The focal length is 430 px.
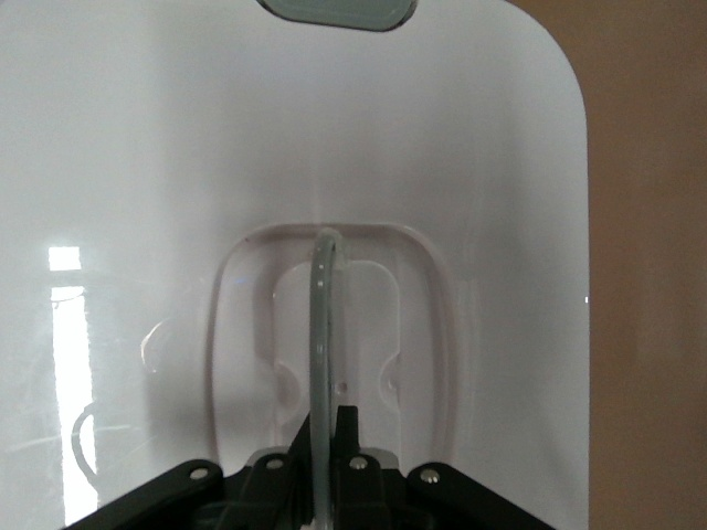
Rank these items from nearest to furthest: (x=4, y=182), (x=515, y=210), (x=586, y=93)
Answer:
(x=4, y=182) < (x=515, y=210) < (x=586, y=93)

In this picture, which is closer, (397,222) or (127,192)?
(127,192)

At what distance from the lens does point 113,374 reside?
0.218 metres

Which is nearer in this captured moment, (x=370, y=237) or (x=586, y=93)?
(x=370, y=237)

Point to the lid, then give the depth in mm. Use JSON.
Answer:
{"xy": [167, 166], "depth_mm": 224}

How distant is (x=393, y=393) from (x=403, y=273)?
0.072 meters

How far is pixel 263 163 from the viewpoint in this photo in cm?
23.8

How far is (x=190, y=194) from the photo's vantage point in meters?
0.230

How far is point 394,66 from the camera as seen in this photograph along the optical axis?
0.819ft

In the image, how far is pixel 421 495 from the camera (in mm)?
104

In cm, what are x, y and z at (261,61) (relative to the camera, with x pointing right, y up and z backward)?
(-5.2, 11.4, -23.3)

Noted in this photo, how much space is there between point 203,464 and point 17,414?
15.7 cm

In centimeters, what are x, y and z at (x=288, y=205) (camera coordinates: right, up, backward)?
(-3.9, 3.6, -24.5)

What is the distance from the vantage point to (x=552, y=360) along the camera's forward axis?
28.7 cm

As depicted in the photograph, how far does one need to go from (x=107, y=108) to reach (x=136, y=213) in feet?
0.177

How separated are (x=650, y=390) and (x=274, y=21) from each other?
1.388 feet

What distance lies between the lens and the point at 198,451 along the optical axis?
22.7cm

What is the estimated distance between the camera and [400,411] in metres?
0.255
